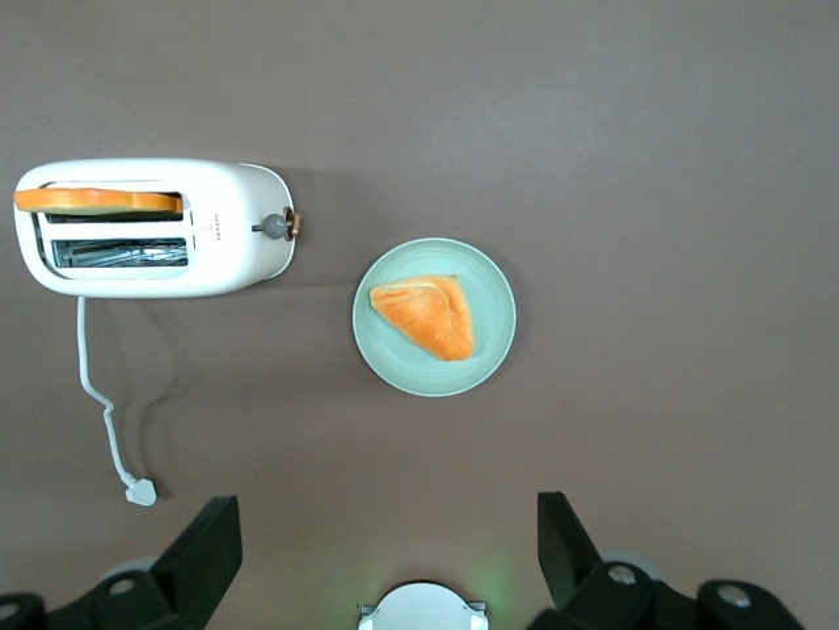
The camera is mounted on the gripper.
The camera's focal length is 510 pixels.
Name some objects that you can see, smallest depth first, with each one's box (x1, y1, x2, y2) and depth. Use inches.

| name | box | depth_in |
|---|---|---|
| bread slice | [13, 188, 182, 215] | 15.6 |
| white toaster | [14, 159, 300, 298] | 18.1 |
| bread slice | [370, 276, 473, 361] | 23.3 |
| light green plate | [353, 238, 517, 396] | 25.4 |

